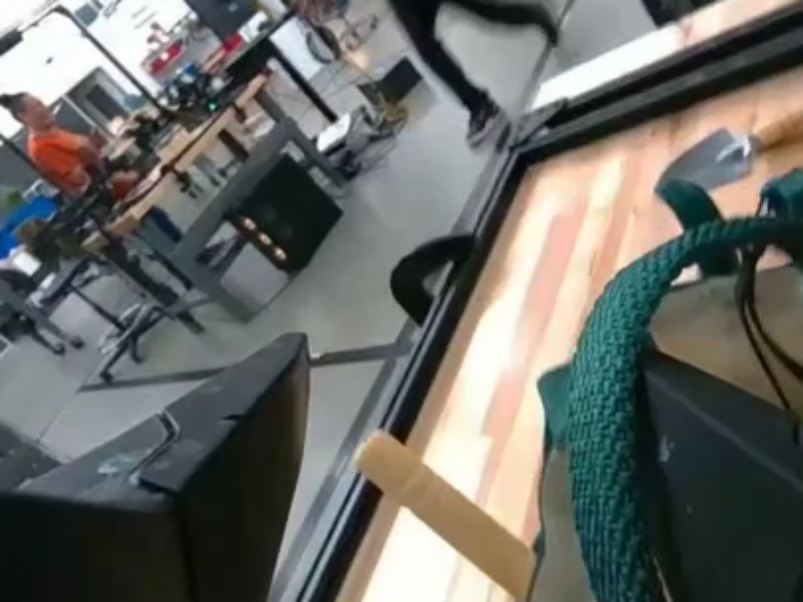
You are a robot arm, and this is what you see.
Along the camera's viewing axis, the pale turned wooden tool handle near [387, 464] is 22.7 cm out.
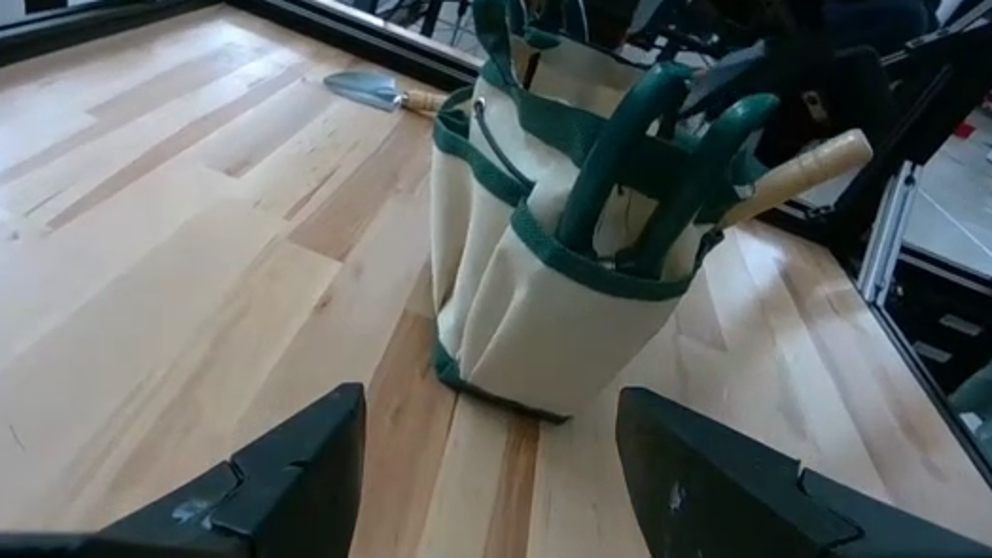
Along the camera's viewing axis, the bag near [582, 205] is 22.2 cm out.
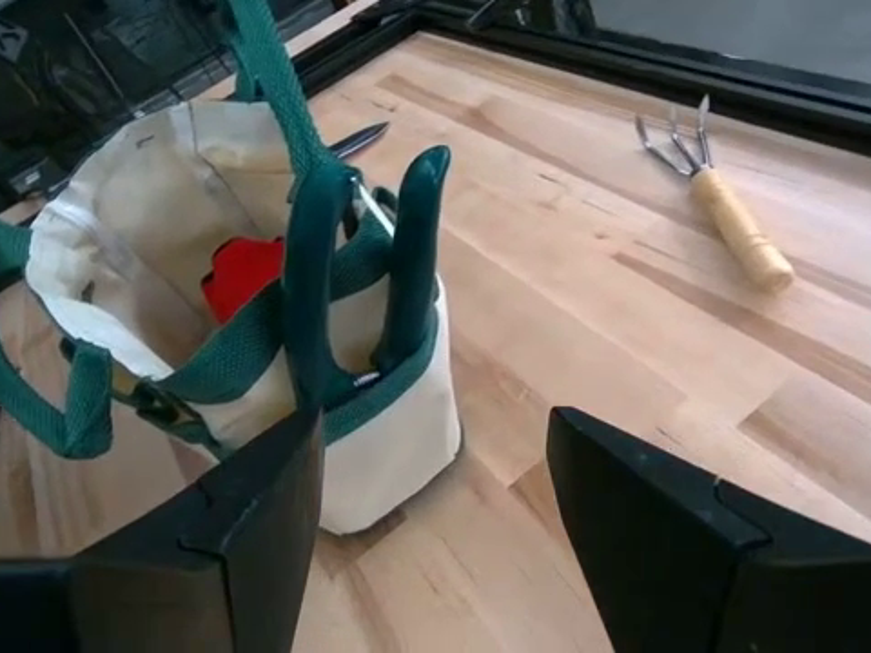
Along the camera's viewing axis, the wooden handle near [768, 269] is 27.2 cm out.
